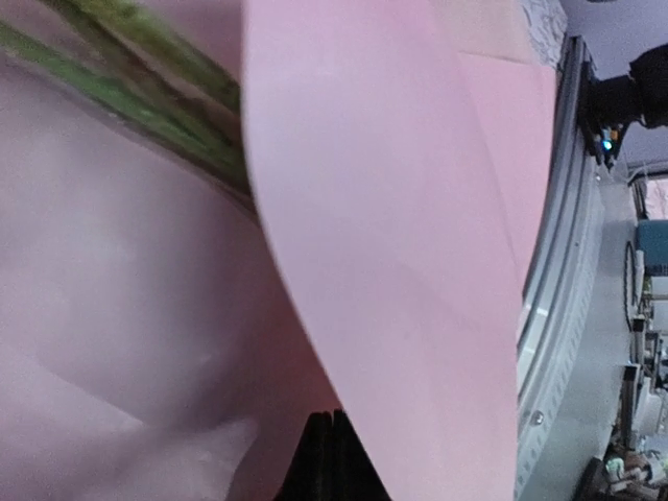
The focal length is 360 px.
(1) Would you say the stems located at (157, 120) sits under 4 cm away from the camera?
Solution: no
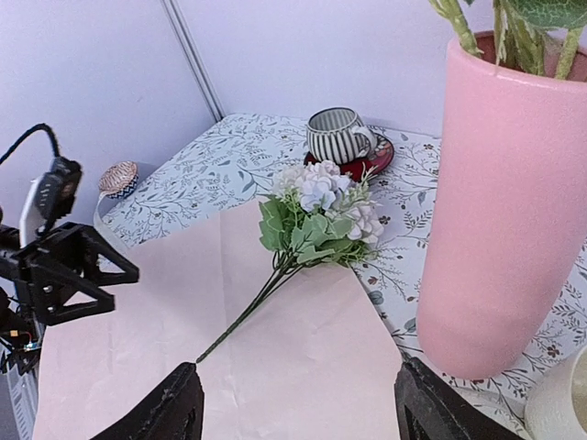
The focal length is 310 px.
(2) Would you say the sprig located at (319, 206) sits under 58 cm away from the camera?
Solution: yes
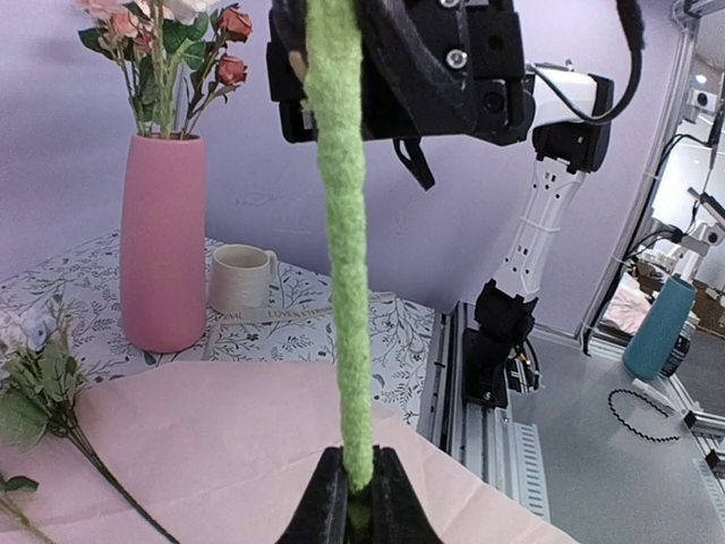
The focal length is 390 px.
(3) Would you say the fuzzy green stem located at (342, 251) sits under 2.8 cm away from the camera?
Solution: no
